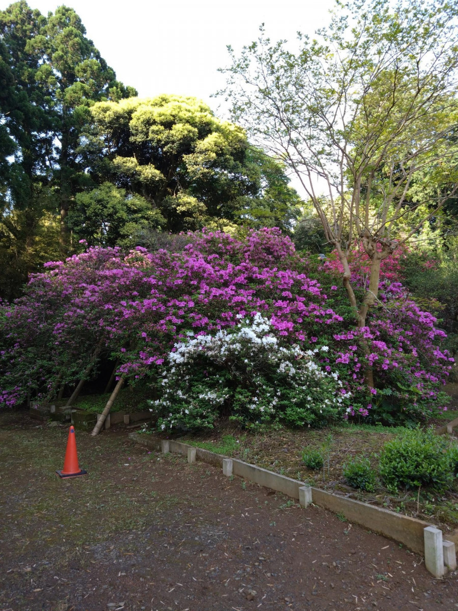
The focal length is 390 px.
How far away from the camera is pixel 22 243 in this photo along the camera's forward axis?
40.6 ft

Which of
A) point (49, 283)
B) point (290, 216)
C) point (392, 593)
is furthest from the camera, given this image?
point (290, 216)

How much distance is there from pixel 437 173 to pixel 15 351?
8319 millimetres

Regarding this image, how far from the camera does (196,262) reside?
571cm

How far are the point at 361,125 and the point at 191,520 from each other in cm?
638

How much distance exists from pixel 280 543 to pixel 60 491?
229 centimetres

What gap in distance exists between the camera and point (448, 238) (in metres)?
14.1

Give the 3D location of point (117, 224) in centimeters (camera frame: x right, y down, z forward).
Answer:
(-368, -267, 1286)

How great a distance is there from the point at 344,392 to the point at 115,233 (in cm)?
1019

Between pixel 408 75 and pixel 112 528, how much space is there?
719 centimetres

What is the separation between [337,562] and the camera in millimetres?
2443

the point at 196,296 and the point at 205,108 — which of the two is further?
the point at 205,108

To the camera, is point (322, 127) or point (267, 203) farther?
point (267, 203)

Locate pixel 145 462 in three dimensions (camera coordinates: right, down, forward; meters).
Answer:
(-0.99, 1.85, 4.61)

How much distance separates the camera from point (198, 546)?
2.69 meters

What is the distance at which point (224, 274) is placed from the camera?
5.77 m

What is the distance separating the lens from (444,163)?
7461 mm

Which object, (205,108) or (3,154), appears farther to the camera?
(205,108)

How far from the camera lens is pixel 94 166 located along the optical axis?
47.5 feet

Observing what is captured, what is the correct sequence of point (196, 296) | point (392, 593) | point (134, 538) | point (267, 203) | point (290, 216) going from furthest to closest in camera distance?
point (290, 216) → point (267, 203) → point (196, 296) → point (134, 538) → point (392, 593)

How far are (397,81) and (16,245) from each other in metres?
11.4

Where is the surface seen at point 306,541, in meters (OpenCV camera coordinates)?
(0.53, 1.61, 2.67)

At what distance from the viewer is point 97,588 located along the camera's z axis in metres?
2.24
